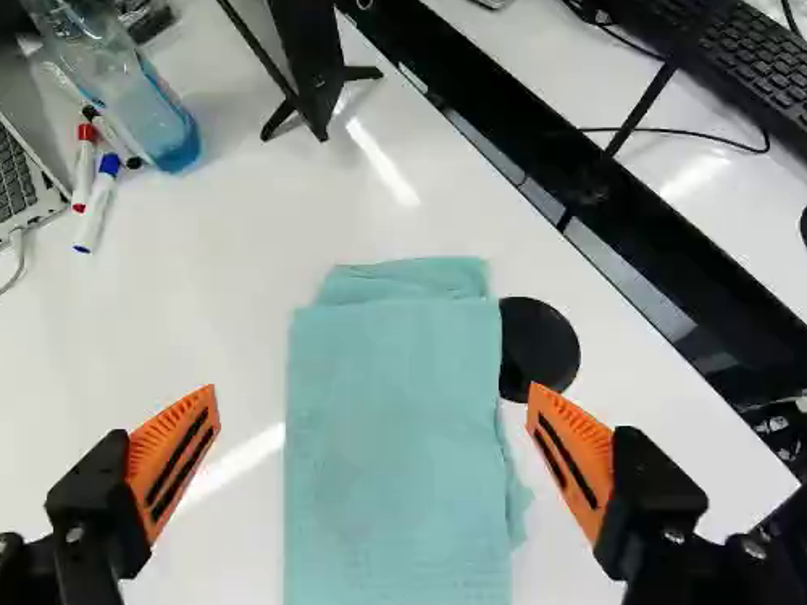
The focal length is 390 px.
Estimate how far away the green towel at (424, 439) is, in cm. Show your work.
Real size ≈ 16.2 cm
Endpoints: (288, 439), (502, 439)
Size in the image = 502 - 288 = 214 px
Distance from the camera = focal length * real size / size in the image = 390 * 16.2 / 214 = 29.5 cm
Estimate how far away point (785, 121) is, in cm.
32.0
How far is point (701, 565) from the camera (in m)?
0.10
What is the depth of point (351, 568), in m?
0.27
